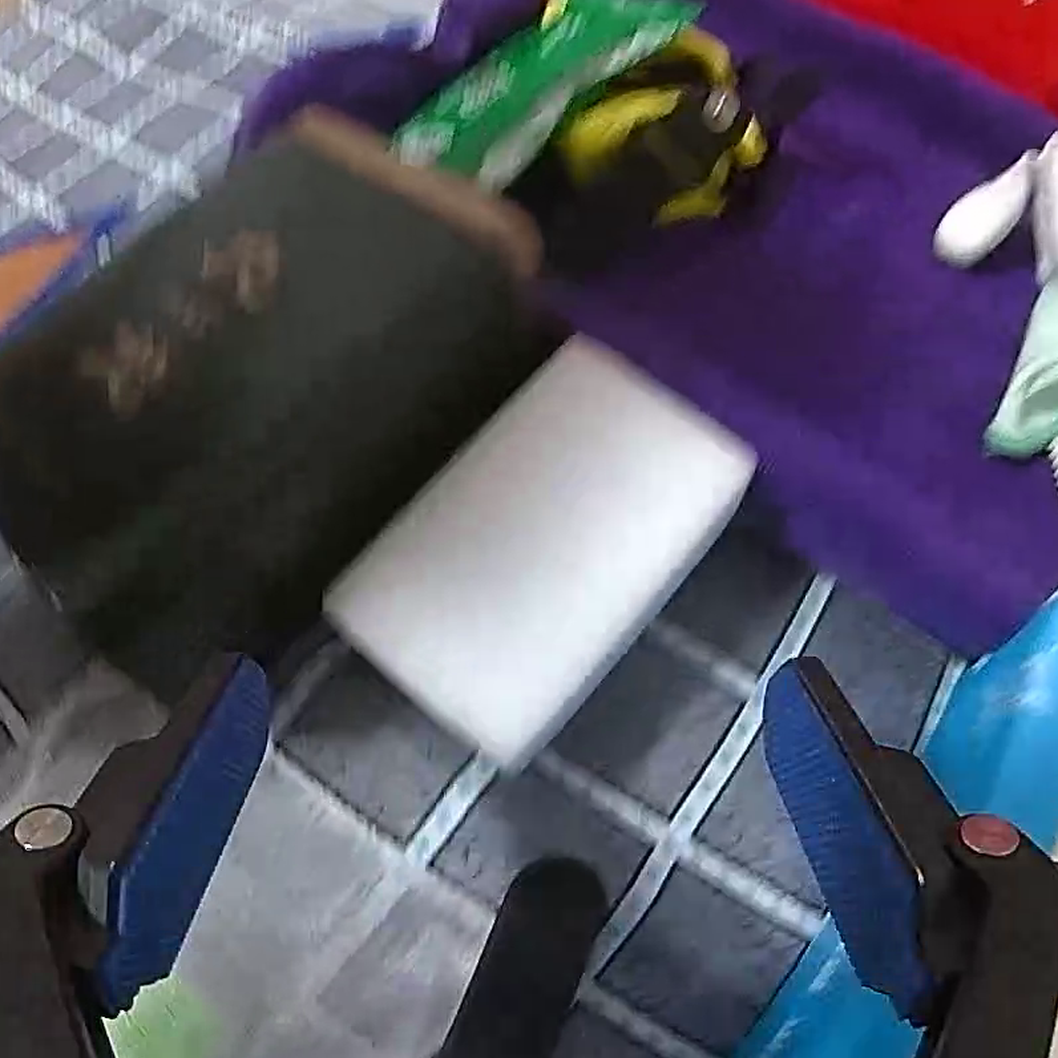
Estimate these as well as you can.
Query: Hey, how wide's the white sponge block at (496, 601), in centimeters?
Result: Close to 5.1 centimeters.
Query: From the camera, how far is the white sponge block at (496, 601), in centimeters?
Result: Its depth is about 15.3 centimeters.
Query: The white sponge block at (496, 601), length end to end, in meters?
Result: About 0.081 meters.
